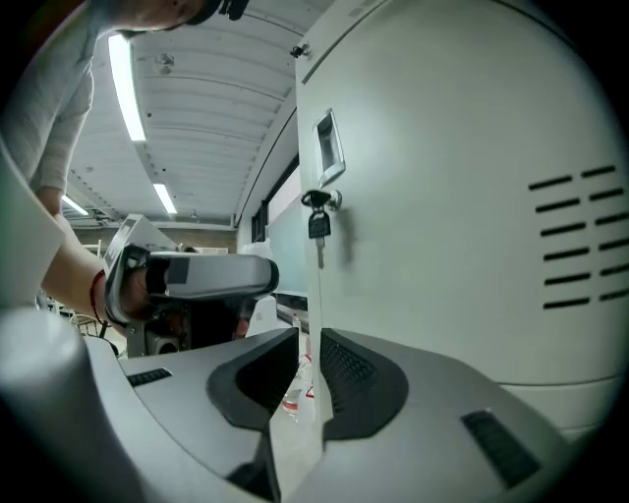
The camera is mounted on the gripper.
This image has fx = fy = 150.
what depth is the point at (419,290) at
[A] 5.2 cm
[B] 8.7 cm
B
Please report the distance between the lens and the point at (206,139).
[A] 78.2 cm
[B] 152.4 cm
B
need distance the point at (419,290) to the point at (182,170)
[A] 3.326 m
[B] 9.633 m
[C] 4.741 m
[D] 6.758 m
A
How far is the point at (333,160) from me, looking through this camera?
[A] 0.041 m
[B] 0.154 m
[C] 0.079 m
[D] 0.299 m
B
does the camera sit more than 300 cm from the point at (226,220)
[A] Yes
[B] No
A
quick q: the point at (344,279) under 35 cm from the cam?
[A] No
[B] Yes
B
